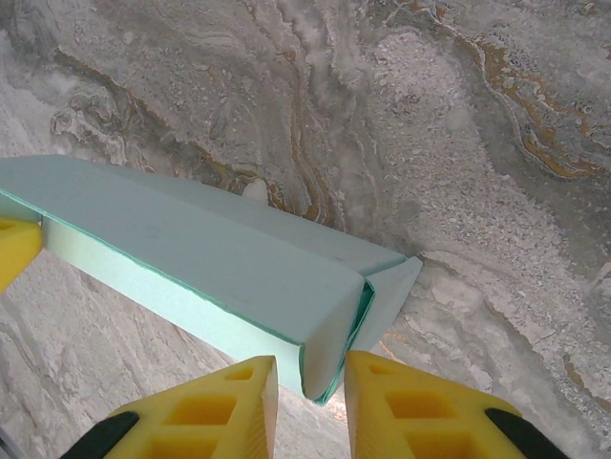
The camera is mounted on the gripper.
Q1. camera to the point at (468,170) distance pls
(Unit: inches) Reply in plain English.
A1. Approximately 7.7 inches.

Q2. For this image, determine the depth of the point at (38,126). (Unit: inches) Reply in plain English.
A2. 13.3 inches, roughly.

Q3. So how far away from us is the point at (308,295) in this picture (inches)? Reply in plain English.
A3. Its depth is about 4.2 inches.

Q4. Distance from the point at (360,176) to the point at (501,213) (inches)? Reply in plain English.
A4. Around 3.0 inches.

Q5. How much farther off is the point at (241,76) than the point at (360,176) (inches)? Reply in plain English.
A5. Something like 1.4 inches.

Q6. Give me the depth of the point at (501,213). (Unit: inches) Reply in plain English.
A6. Looks like 7.4 inches.

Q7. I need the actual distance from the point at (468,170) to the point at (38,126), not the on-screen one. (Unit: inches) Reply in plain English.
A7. Around 14.4 inches, point to point.

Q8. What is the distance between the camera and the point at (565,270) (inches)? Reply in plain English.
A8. Looks like 6.9 inches.

